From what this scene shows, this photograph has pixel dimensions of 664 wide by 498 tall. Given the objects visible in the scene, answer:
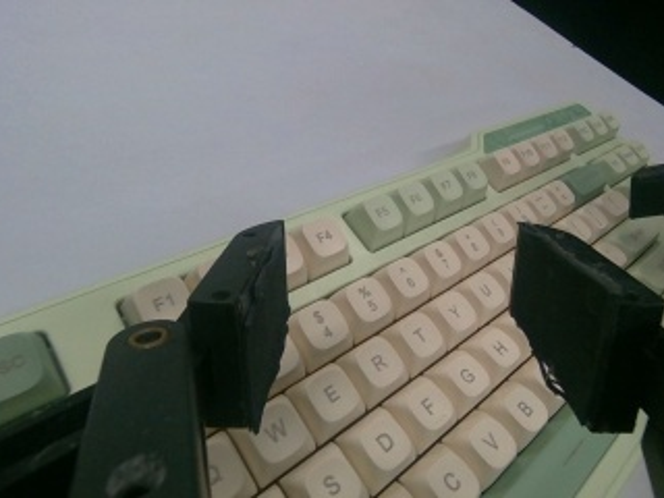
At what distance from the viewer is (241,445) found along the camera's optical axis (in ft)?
0.374

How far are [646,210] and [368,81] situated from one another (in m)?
0.189

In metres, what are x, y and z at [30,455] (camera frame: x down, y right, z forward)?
(0.028, -0.041, 0.063)

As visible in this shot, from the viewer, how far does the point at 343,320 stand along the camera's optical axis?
0.141 metres

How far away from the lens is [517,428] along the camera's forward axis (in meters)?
0.137

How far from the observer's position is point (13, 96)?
0.217 m

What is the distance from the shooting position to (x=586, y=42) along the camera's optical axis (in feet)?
1.830

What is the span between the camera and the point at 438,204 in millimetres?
188

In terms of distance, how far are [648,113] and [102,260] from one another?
1.557ft

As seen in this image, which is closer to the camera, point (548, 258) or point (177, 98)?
point (548, 258)

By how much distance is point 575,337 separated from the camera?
7.7 centimetres

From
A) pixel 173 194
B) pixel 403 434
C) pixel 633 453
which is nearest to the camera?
pixel 403 434

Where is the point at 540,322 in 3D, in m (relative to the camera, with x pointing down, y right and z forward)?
(0.015, 0.043, 0.089)

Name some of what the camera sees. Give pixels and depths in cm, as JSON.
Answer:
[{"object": "keyboard", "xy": [413, 301], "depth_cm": 15.7}]

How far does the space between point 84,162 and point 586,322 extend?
205mm

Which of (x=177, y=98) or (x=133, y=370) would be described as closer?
(x=133, y=370)

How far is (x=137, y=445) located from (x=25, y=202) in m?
0.169

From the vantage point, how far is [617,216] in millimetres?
226
